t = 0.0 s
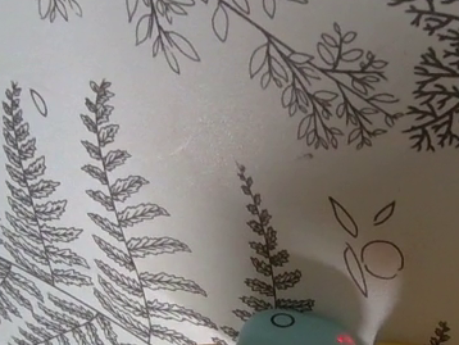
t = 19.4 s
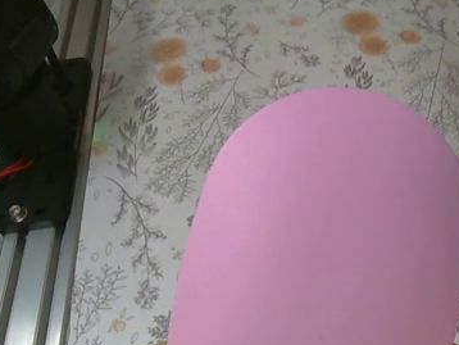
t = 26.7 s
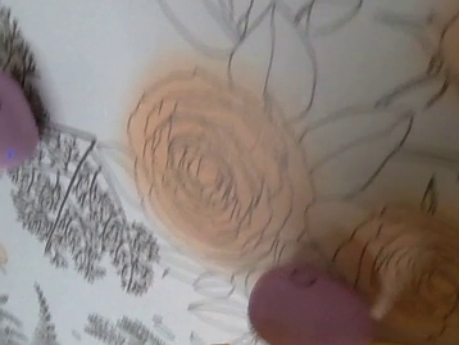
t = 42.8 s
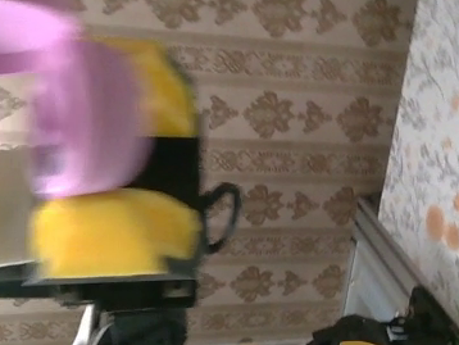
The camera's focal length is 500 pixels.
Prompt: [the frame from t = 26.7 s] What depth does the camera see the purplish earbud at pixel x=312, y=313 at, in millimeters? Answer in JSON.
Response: {"result_mm": 80}

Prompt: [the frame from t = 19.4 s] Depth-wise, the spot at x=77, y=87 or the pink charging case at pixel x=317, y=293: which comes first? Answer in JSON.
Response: {"result": "pink charging case at pixel x=317, y=293"}

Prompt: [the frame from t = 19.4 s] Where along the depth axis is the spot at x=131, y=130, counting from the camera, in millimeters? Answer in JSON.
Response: {"result_mm": 472}

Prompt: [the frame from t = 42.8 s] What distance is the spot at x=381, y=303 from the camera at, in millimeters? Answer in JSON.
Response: {"result_mm": 684}

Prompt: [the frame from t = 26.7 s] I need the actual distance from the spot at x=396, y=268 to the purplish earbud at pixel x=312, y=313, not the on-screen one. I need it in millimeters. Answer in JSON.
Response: {"result_mm": 16}

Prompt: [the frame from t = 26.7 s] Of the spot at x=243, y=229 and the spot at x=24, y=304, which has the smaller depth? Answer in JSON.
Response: {"result": "spot at x=243, y=229"}

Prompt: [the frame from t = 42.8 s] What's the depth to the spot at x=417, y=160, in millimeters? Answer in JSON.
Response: {"result_mm": 589}

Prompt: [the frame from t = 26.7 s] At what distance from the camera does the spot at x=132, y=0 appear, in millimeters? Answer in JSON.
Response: {"result_mm": 87}

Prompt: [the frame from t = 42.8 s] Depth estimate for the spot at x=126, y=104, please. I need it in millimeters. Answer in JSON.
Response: {"result_mm": 125}

